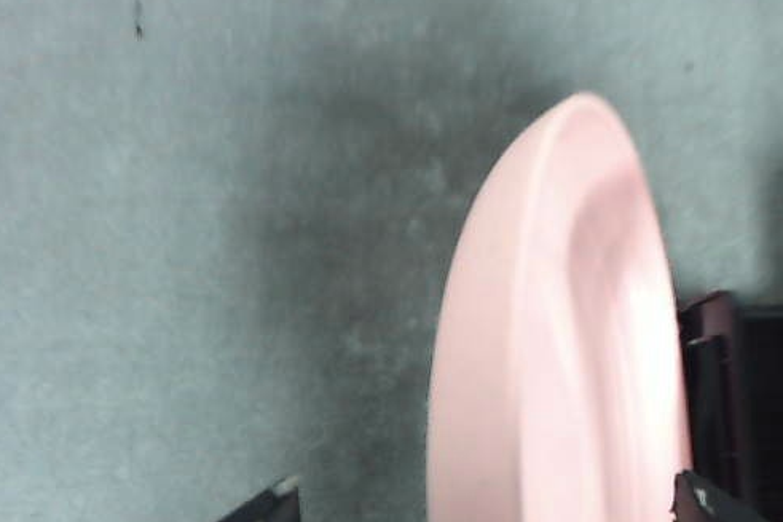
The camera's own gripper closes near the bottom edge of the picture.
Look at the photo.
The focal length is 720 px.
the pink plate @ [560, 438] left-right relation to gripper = right
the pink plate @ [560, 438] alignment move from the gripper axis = right: 2.3 cm and down: 5.0 cm
